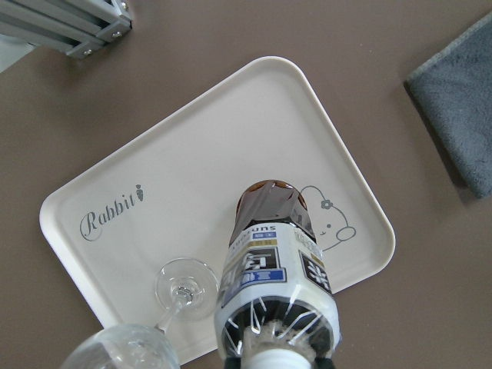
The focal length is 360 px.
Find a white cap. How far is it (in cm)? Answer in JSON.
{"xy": [275, 357], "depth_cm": 14.5}
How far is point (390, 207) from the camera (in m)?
0.33
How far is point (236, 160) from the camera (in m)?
0.34
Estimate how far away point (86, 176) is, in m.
0.37
